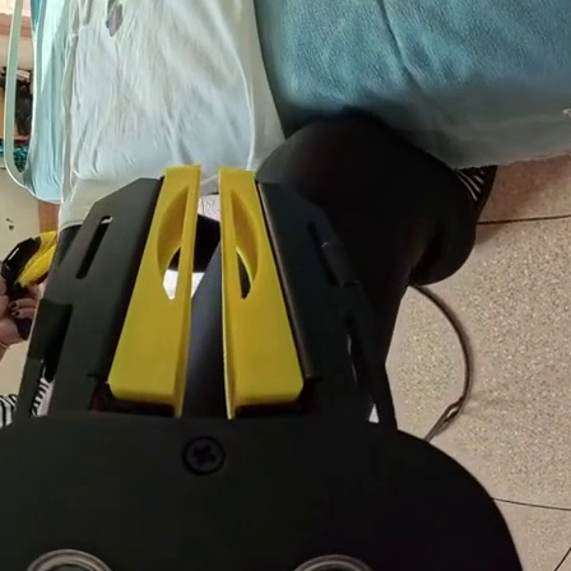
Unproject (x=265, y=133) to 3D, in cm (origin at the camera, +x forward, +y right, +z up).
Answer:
(23.4, -1.2, 10.6)

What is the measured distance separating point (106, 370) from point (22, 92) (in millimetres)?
2604

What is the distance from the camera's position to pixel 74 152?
53.4 centimetres

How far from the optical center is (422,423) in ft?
2.60

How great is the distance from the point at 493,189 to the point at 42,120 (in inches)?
42.17

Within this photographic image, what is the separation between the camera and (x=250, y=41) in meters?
0.21

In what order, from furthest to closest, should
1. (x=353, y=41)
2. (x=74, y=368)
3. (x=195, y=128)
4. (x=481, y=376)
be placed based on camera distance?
(x=481, y=376) > (x=195, y=128) > (x=353, y=41) > (x=74, y=368)

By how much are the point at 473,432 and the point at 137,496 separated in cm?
84.3

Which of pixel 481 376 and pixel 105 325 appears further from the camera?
pixel 481 376

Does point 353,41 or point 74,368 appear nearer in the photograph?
point 74,368

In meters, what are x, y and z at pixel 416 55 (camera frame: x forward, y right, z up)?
(0.161, 0.077, 0.116)

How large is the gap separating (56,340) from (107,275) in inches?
0.74

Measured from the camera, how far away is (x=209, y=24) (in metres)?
0.24

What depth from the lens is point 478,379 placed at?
0.69 meters

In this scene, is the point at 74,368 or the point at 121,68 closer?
the point at 74,368

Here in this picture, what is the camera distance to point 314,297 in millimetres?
82

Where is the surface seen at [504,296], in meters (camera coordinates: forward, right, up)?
(0.622, 0.408, -0.043)

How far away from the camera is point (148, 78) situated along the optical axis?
33.3cm

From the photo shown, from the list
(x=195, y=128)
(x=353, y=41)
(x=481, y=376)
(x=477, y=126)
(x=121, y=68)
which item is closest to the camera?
(x=353, y=41)

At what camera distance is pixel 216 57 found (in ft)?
0.81

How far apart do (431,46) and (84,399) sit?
0.21m

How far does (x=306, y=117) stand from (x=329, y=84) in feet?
0.12

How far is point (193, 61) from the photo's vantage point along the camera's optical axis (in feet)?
0.89
